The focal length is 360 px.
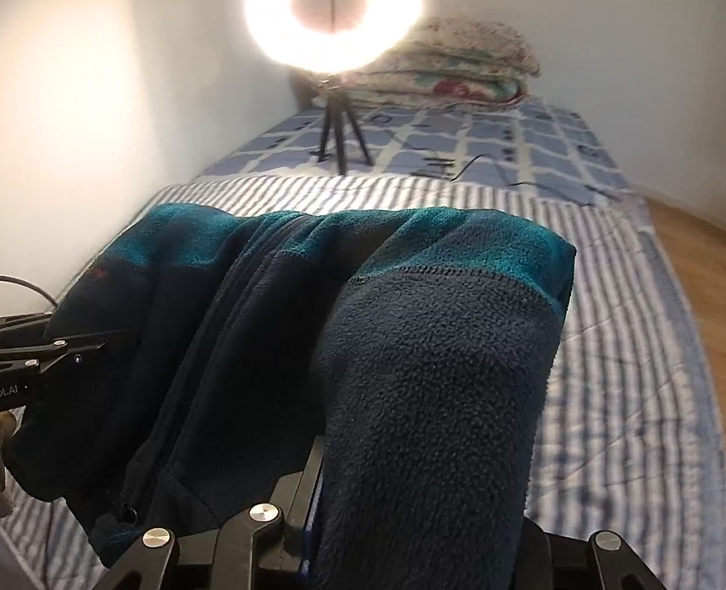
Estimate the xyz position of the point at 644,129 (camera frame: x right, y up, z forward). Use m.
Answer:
(1.196, 0.791, 1.103)

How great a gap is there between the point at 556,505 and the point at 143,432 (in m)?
0.276

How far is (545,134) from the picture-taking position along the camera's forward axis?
0.867 m

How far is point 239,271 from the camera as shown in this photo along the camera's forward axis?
158 mm

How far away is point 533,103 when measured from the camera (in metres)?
1.199

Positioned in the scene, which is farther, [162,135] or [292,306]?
[162,135]

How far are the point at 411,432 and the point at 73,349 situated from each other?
16.9cm

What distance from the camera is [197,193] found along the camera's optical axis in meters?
0.659

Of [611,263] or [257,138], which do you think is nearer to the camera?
[611,263]

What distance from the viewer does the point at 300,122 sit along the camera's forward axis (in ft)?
3.399

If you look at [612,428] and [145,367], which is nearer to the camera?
[145,367]

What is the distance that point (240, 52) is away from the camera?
799 millimetres

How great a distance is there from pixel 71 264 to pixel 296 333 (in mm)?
650

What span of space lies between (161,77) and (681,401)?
3.354ft

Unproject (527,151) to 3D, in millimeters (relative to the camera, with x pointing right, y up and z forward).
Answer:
(376, 351, 741)

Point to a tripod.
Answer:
(334, 4)

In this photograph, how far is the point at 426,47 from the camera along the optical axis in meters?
0.885

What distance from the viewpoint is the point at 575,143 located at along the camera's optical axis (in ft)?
2.768
